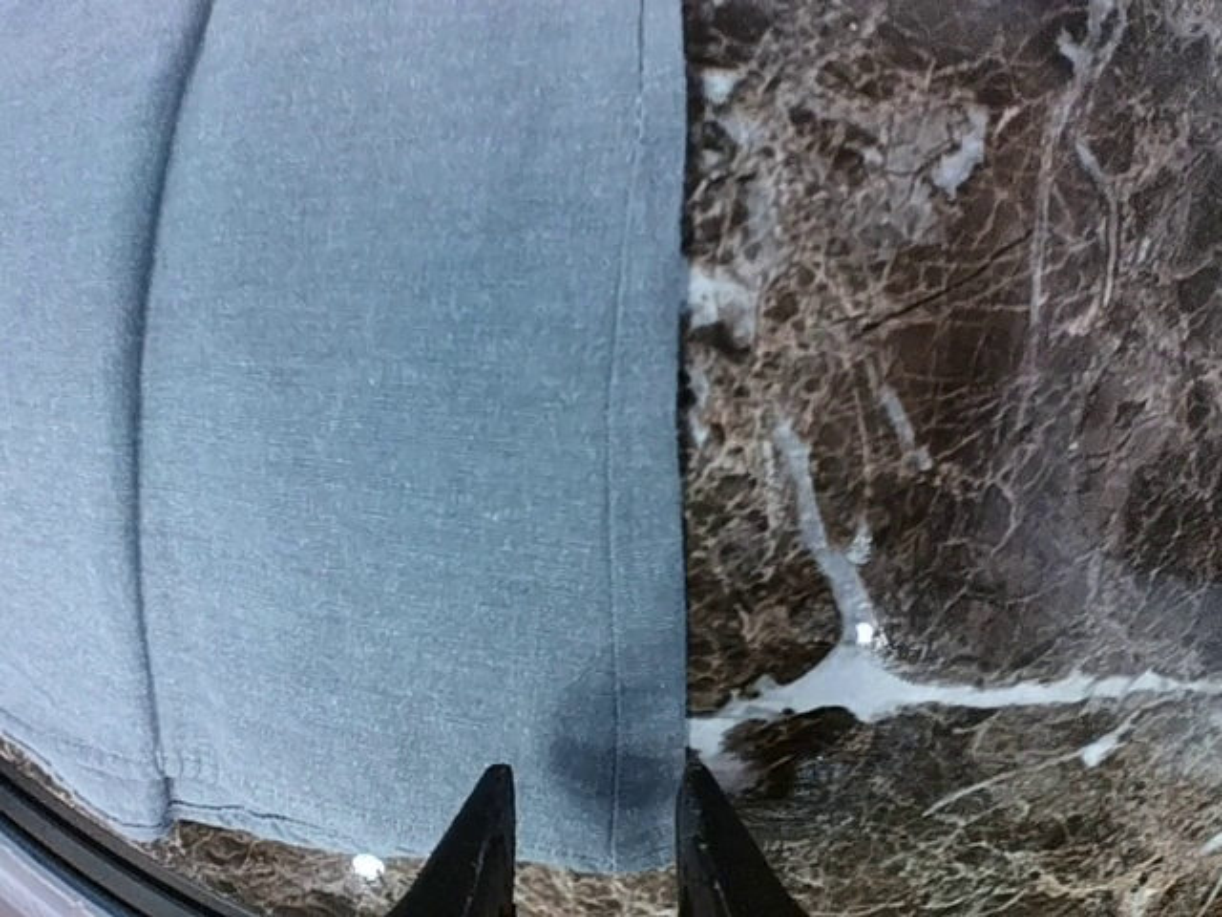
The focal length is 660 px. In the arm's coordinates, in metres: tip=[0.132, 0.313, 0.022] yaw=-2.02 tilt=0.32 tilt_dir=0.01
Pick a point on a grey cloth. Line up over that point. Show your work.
Grey cloth: pixel (367, 535)
Where the gripper would land: (605, 755)
Gap right in the image: about -0.039 m
Gap up in the image: about 0.038 m
Image right, in the arm's axes = (cos(yaw), sin(yaw)) = (cos(-2.02), sin(-2.02)) = (-0.434, -0.901)
Image up, in the arm's axes = (-sin(yaw), cos(yaw)) = (0.901, -0.434)
Move = gap right * image right + gap up * image up = -0.039 * (-0.434, -0.901) + 0.038 * (0.901, -0.434) = (0.051, 0.019) m
Goal = tip + move = (0.132, 0.313) + (0.051, 0.019) = (0.183, 0.332) m
Distance to move = sqrt(0.051^2 + 0.019^2) = 0.054 m
Lined up already (within 0.02 m)? 0.054 >= 0.02, so no
